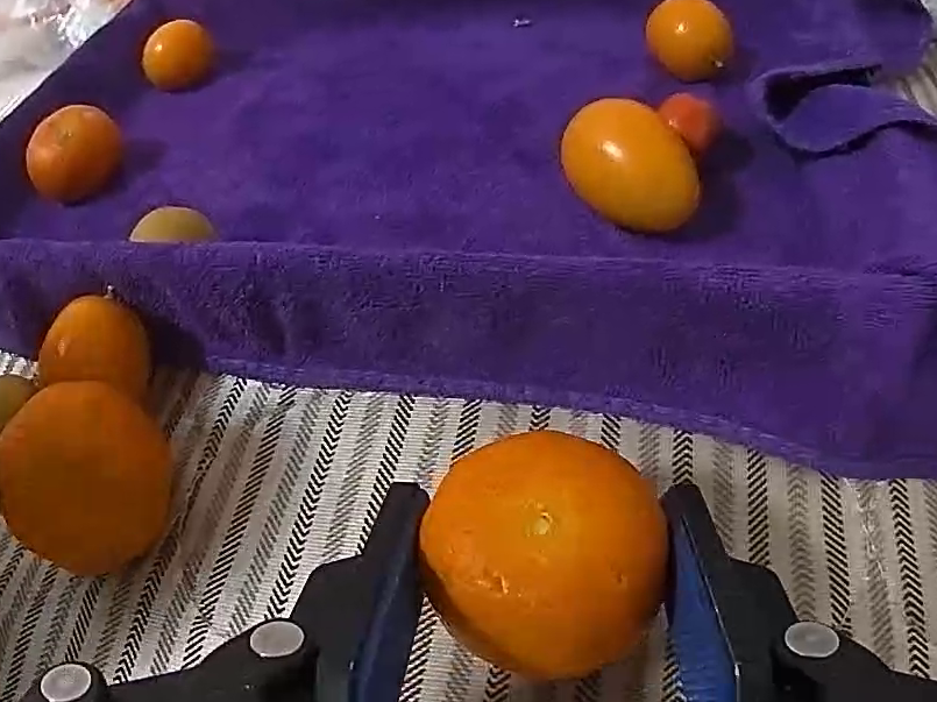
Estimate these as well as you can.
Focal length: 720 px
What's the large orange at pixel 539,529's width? around 37 millimeters
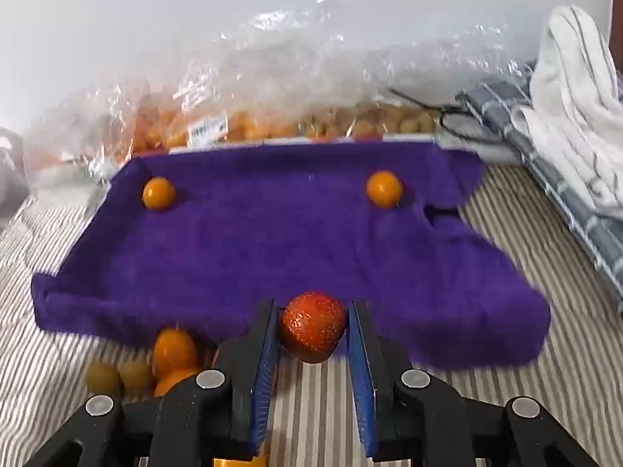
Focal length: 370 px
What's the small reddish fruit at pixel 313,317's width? around 19 millimeters
